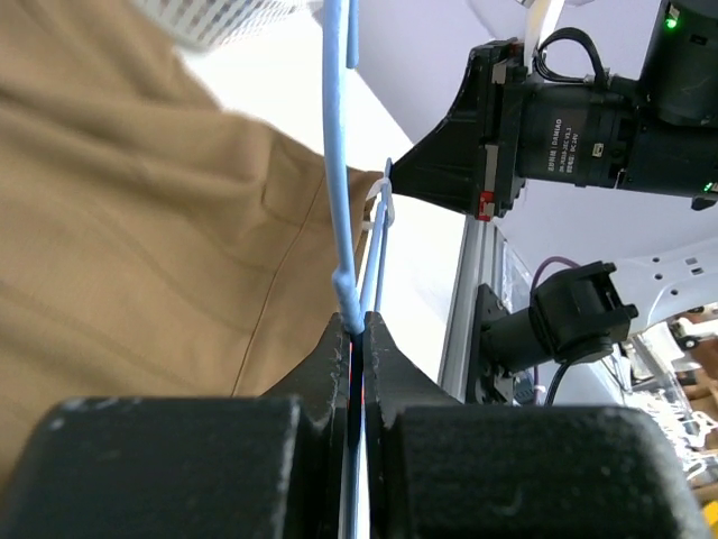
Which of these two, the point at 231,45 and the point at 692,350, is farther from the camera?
the point at 692,350

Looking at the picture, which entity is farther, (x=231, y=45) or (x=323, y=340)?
(x=231, y=45)

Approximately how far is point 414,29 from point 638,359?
3.646ft

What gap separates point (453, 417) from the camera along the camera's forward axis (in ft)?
0.11

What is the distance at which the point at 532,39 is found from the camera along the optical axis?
23.0cm

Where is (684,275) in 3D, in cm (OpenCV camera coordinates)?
(29.3, 1.0, 39.4)

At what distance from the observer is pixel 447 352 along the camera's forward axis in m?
0.45

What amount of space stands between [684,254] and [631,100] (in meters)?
0.25

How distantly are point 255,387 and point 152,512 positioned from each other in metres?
0.21

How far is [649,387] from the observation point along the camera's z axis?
4.046 ft

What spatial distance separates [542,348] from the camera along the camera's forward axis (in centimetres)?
45.5

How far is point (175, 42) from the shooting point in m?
0.34

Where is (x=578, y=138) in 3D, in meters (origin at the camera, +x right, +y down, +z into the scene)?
(0.119, -0.069, 0.239)

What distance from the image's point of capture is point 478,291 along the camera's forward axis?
22.41 inches

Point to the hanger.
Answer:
(334,135)

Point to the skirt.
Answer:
(136, 225)

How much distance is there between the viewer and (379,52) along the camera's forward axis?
65.8 cm

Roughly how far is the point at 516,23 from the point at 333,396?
66.5 centimetres

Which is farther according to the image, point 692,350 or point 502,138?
point 692,350
